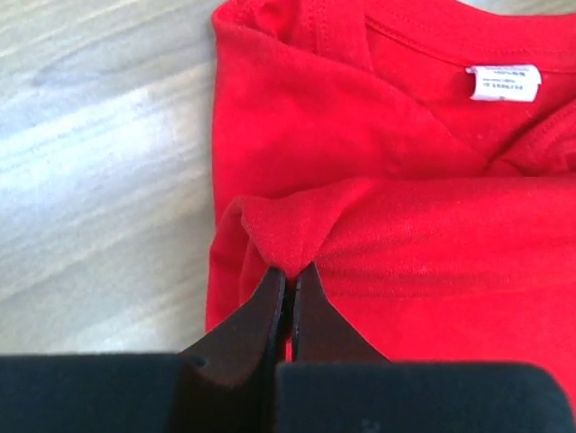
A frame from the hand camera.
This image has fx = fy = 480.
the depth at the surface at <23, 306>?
7.7 in
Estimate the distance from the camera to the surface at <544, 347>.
8.4 in
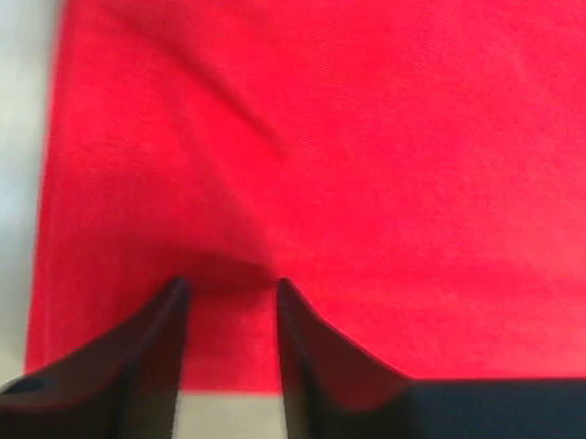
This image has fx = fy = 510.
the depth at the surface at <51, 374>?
3.0 in
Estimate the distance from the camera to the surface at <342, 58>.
5.9 in
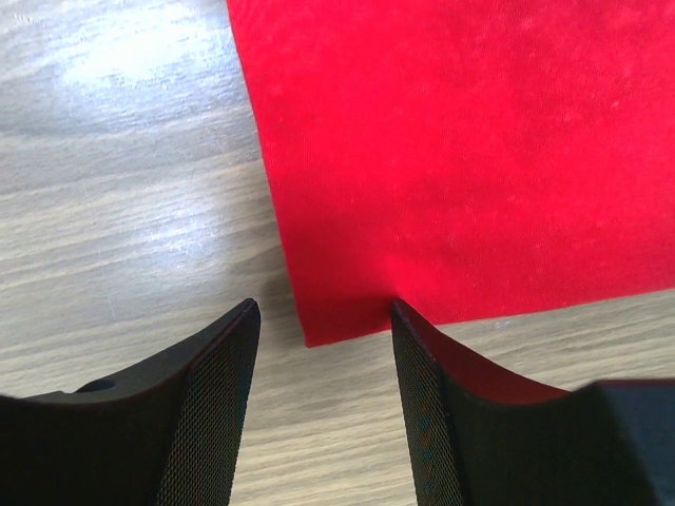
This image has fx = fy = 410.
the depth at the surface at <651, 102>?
5.2 in
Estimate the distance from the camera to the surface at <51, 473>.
1.9 in
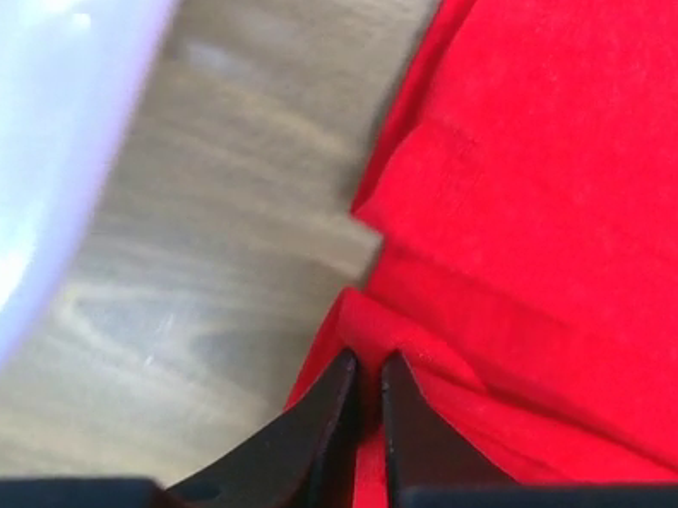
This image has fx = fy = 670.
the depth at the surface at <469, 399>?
6.5 in
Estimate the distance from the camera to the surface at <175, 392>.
6.6 in
